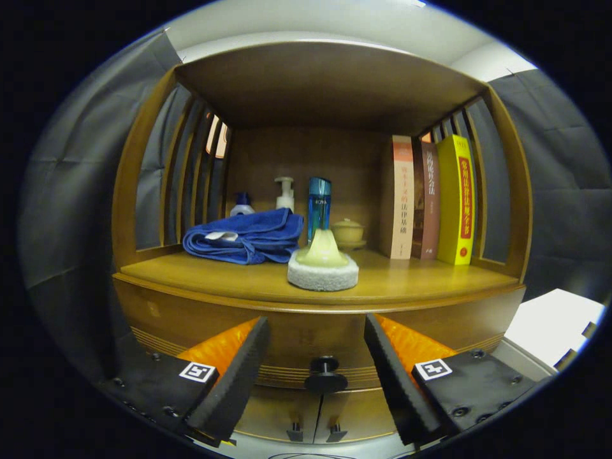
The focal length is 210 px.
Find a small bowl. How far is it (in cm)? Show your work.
Position in the image: (347, 230)
Edges: (331, 228), (363, 235)
Span in the image = sqrt((363 - 331)^2 + (235 - 228)^2) = 33 px
Actual span ≈ 7.6 cm
Distance = focal length * actual span / span in the image = 210 * 7.6 / 33 = 48.4 cm
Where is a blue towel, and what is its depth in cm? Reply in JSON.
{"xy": [268, 230], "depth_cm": 32.3}
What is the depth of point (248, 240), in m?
0.302
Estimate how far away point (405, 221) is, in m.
0.373
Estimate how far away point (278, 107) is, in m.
0.416
